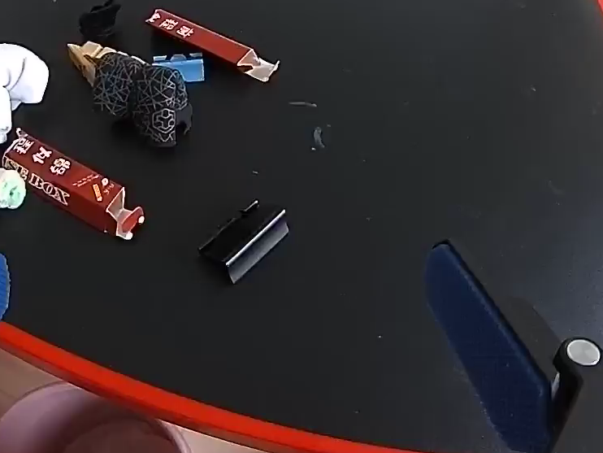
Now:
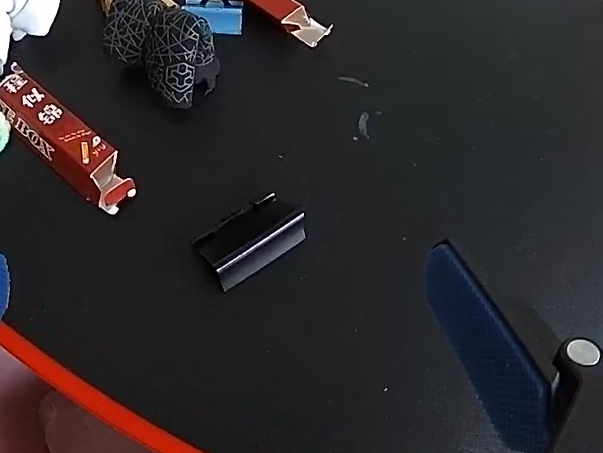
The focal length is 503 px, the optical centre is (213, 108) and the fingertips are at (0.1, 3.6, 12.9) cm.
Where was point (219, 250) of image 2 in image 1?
[221, 251]
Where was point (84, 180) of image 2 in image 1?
[101, 215]
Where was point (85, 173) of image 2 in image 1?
[101, 209]
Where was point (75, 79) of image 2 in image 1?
[70, 135]
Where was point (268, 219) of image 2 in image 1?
[257, 221]
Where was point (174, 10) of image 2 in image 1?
[149, 66]
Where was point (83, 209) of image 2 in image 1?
[100, 240]
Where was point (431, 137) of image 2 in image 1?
[375, 138]
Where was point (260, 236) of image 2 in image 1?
[252, 234]
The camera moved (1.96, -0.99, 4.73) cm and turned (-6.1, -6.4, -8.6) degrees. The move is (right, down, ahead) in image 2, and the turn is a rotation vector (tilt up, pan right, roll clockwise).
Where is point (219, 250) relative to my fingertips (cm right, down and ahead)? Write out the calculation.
Match in image 1: (221, 251)
Lens distortion: small
Without the rotation = (221, 251) rotated by (6.1, 6.4, 8.6) degrees = (259, 199)
Parallax in y = 199 - 250 = -51 px
Pixels from centre = 199 - 108 = 91 px
Depth = (focal length * move down - pixels from centre * move ahead) / parallax = (503 * (-0.99) - 91 * 4.73) / (-51) = (-497.97 - 430.43) / (-51) = -928.4 / (-51) = 18.2 cm
Right of the camera ~ 0.2 cm
Down from the camera ~ 5.3 cm
Offset = (right, down, depth) - fingertips = (0.2, 5.3, 18.2) - (0.1, 3.6, 12.9) = (0.1, 1.7, 5.3) cm
Is that point where the fingertips would close? no
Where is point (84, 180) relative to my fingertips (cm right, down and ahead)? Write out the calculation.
Match in image 1: (101, 215)
Lens distortion: small
Without the rotation = (101, 215) rotated by (6.1, 6.4, 8.6) degrees = (150, 146)
Parallax in x = 150 - 84 = 66 px
Pixels from centre = 150 - 213 = -63 px
Depth = (focal length * move right - pixels from centre * move ahead) / parallax = (503 * 1.96 - (-63) * 4.73) / 66 = (985.88 - (-297.99)) / 66 = 1283.87 / 66 = 19.5 cm
Right of the camera ~ -5.1 cm
Down from the camera ~ 2.9 cm
Offset = (right, down, depth) - fingertips = (-5.1, 2.9, 19.5) - (0.1, 3.6, 12.9) = (-5.2, -0.7, 6.6) cm
Is that point where the fingertips would close? no
